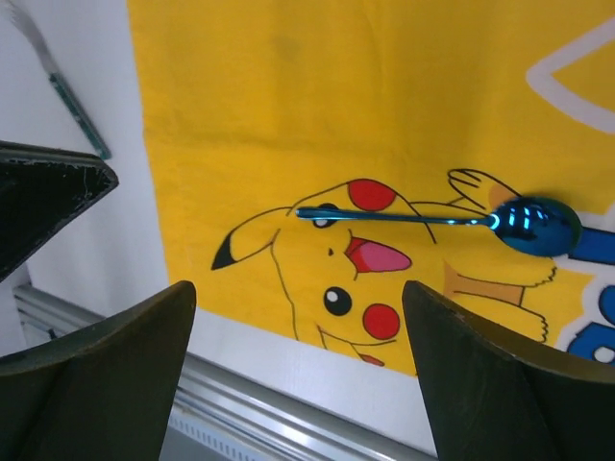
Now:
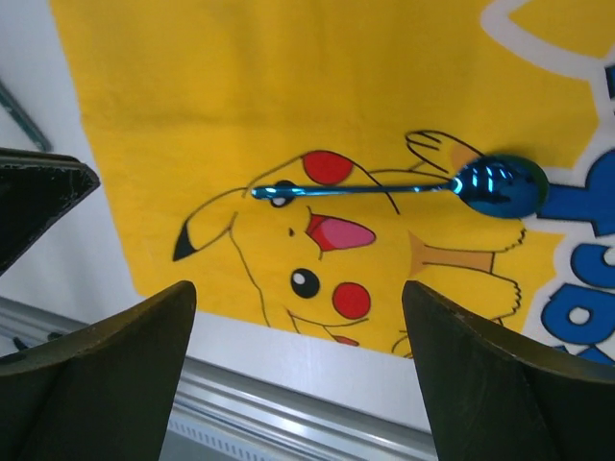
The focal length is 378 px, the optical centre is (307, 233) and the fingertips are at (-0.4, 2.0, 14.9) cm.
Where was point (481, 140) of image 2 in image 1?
[519, 182]
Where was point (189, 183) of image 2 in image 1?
[237, 199]
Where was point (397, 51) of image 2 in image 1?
[446, 96]
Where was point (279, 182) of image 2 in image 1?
[323, 205]
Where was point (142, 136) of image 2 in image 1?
[199, 152]
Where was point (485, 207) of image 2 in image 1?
[519, 244]
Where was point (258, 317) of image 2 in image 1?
[287, 330]
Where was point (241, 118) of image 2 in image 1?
[293, 143]
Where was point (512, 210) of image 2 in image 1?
[545, 249]
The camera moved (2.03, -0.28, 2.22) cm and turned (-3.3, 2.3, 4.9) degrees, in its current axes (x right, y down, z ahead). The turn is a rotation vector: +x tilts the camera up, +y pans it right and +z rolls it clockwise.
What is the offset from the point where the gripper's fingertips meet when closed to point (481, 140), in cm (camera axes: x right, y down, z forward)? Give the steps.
In image 1: (519, 182)
Lens distortion: small
Without the rotation = (519, 182) rotated by (3.3, -2.3, -4.9) degrees = (496, 144)
Parallax in x = 496 − 481 = 15 px
Pixels from centre = 496 − 307 = 189 px
Depth = (focal length × move right − pixels from centre × move ahead) / parallax = (378 × 2.03 − 189 × 2.22) / 15 = (767.34 − 419.58) / 15 = 347.76 / 15 = 23.2 cm
Right of the camera ≈ 10.8 cm
Down from the camera ≈ -5.8 cm
Offset = (right, down, depth) − fingertips = (10.8, -5.8, 23.2) − (-0.4, 2.0, 14.9) = (11.2, -7.8, 8.3) cm
Between the fingers? no
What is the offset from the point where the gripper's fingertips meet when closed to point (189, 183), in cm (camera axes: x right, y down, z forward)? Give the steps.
In image 1: (237, 199)
Lens distortion: small
Without the rotation = (237, 199) rotated by (3.3, -2.3, -4.9) degrees = (217, 183)
Parallax in x = 217 − 189 = 28 px
Pixels from centre = 217 − 307 = -90 px
Depth = (focal length × move right − pixels from centre × move ahead) / parallax = (378 × 2.03 − (-90) × 2.22) / 28 = (767.34 − (-199.8)) / 28 = 967.14 / 28 = 34.5 cm
Right of the camera = (x − centre x) × depth / focal length = (189 − 307) × 34.5 / 378 = -10.8 cm
Down from the camera = (y − centre y) × depth / focal length = (183 − 233) × 34.5 / 378 = -4.6 cm
Offset = (right, down, depth) − fingertips = (-10.8, -4.6, 34.5) − (-0.4, 2.0, 14.9) = (-10.4, -6.6, 19.6) cm
Between the fingers? no
